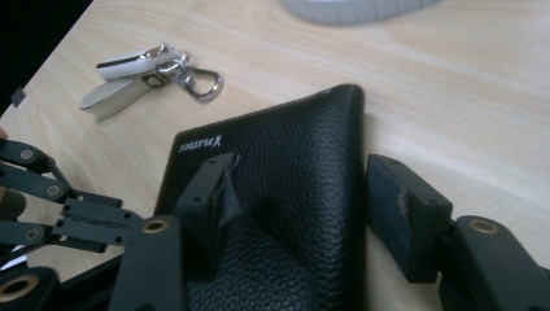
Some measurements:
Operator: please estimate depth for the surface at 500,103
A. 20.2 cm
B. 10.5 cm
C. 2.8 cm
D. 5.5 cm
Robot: B
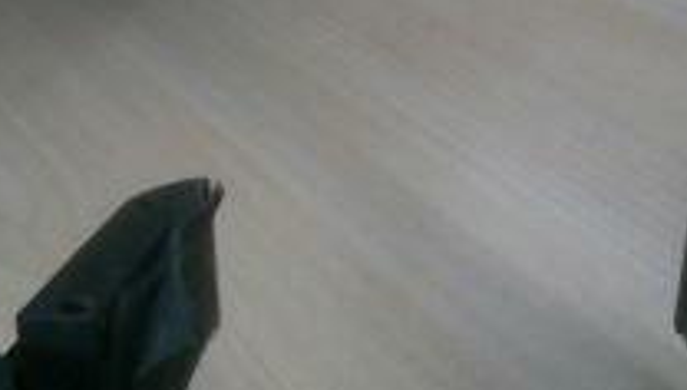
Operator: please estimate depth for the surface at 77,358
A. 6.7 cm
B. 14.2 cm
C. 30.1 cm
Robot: A
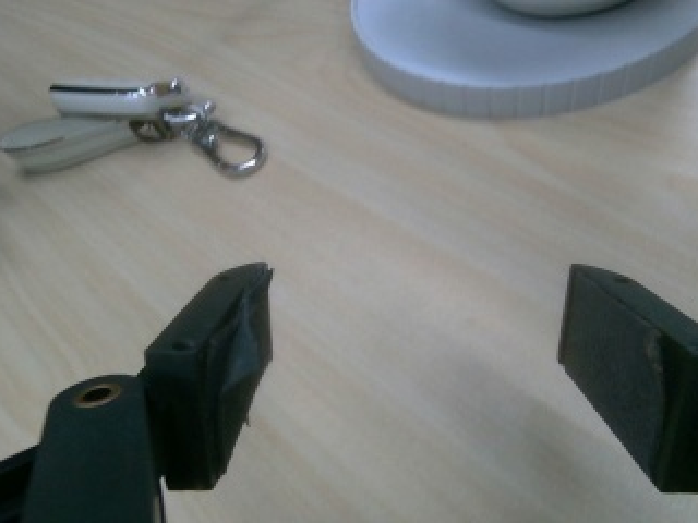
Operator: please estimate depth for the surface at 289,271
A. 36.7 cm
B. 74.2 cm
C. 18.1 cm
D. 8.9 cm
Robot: C
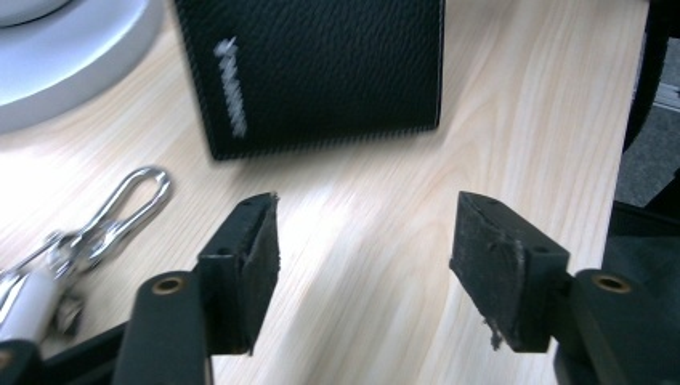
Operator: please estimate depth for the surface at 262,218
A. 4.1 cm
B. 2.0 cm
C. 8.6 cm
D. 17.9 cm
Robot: C
